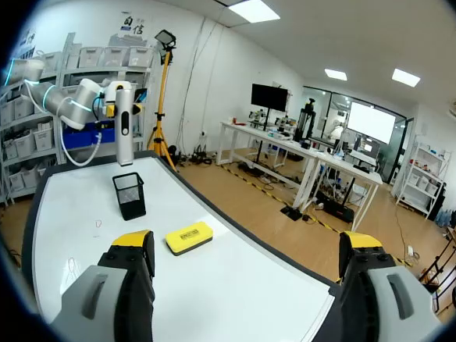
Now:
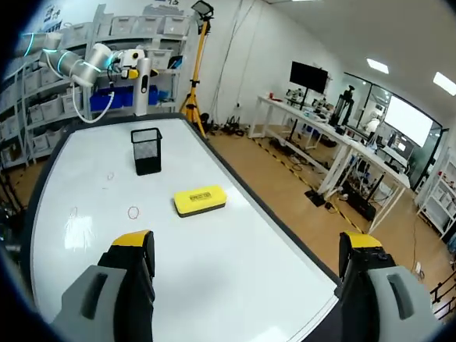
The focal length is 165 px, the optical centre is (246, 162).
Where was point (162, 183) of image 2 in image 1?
[150, 226]
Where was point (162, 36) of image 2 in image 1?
[127, 68]
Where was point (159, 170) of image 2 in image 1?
[144, 213]
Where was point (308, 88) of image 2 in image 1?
[269, 108]
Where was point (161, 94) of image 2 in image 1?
hidden
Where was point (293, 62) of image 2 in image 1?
[254, 85]
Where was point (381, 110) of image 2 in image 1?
[343, 116]
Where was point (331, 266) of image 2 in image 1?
[322, 273]
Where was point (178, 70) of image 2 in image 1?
[143, 104]
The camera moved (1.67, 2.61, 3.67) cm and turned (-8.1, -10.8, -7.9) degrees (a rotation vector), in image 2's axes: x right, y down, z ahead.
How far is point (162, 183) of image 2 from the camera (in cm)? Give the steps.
Match in image 1: (150, 226)
Lens distortion: too large to triangulate
Estimated depth ~ 36.1 cm
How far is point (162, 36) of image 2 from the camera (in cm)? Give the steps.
Match in image 1: (127, 68)
Lens distortion: too large to triangulate
Estimated depth ~ 120.0 cm
